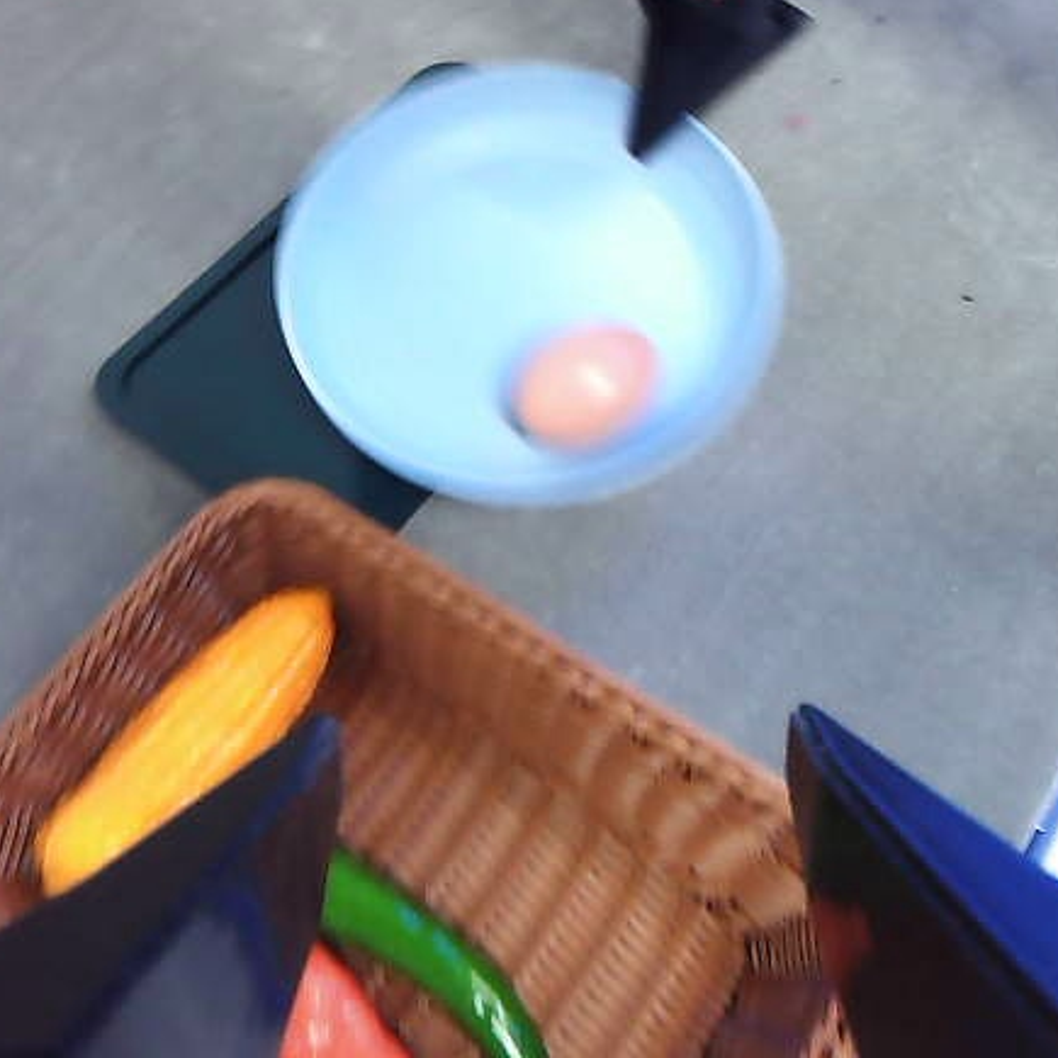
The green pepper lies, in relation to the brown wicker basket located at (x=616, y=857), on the left side of it in the image.
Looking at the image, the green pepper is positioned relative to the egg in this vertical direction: down.
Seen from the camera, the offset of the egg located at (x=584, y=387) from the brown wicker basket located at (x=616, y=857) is 1.2 cm to the left, 18.1 cm up and 1.6 cm forward.
